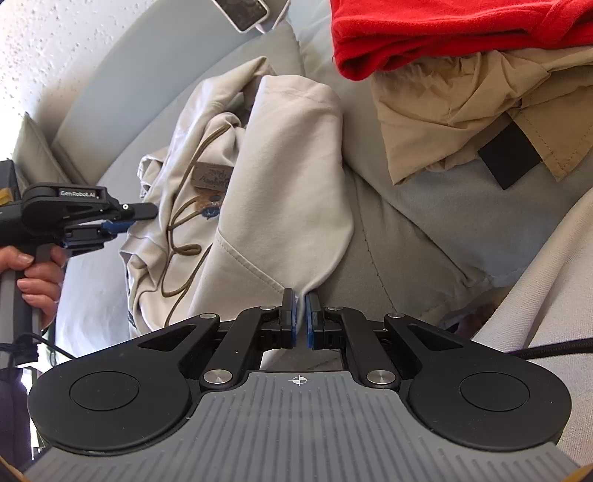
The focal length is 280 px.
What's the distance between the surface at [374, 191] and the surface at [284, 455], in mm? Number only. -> 164
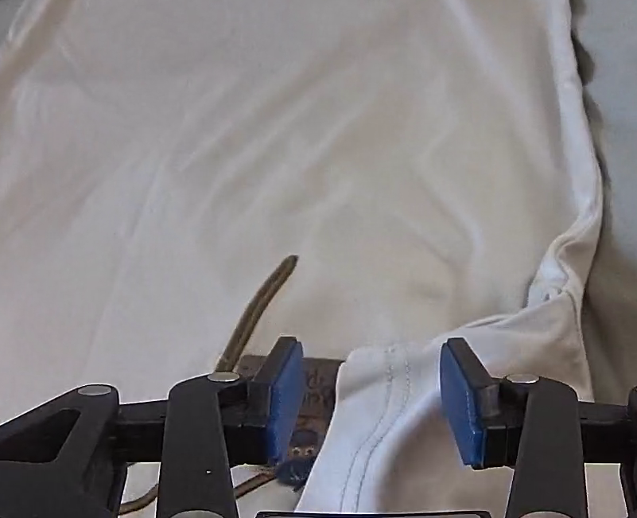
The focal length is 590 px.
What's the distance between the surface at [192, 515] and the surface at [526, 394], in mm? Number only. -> 56
